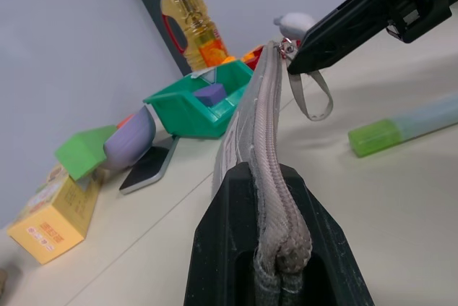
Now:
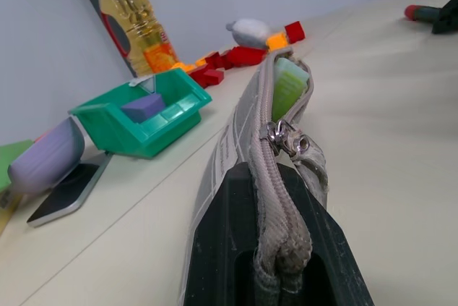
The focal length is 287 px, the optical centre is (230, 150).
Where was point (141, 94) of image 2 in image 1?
[201, 85]
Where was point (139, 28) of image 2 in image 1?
[195, 27]
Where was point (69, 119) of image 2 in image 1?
[144, 107]
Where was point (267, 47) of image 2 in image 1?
hidden
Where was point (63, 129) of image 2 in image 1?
[142, 115]
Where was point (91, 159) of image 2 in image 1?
[160, 142]
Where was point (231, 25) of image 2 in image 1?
[278, 20]
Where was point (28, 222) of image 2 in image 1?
[120, 190]
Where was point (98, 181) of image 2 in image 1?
[172, 159]
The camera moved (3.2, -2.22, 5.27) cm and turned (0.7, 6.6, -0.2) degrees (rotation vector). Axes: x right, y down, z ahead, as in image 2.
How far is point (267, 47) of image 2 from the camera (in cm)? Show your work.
Same point in image 1: hidden, so can't triangulate
Estimated depth ≈ 54.3 cm
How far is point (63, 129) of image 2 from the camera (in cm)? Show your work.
Same point in image 1: (142, 115)
Lens distortion: small
Without the rotation = (142, 115) rotated by (-0.7, -6.6, 0.2) degrees = (105, 117)
Parallax in x = 105 - 63 = 42 px
Pixels from centre = 105 - 230 = -125 px
Depth = (focal length × move right - pixels from centre × move ahead) / parallax = (287 × 3.2 - (-125) × 5.27) / 42 = (918.4 - (-658.75)) / 42 = 1577.15 / 42 = 37.6 cm
